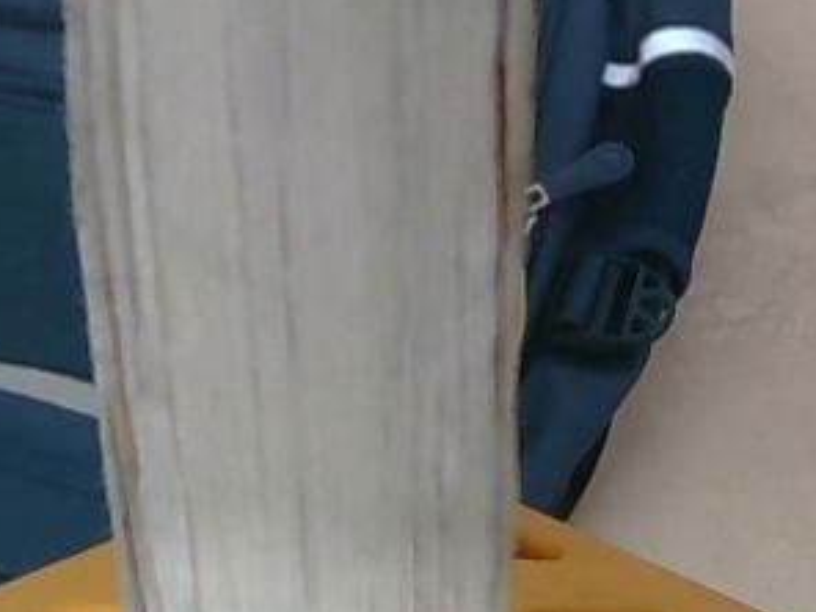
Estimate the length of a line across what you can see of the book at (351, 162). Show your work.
Physical size ≈ 2.1 cm
Endpoints: (73, 162), (527, 162)
Size in pixels = 527 - 73 = 454 px
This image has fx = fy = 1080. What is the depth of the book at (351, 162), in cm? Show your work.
Distance = focal length × physical size / size in pixels = 1080 × 2.1 / 454 = 5.0 cm
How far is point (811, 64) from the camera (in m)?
0.421
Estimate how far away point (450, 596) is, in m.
0.052
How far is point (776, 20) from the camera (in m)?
0.439
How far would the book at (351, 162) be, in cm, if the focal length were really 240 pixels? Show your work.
Distance = focal length × physical size / size in pixels = 240 × 2.1 / 454 = 1.1 cm
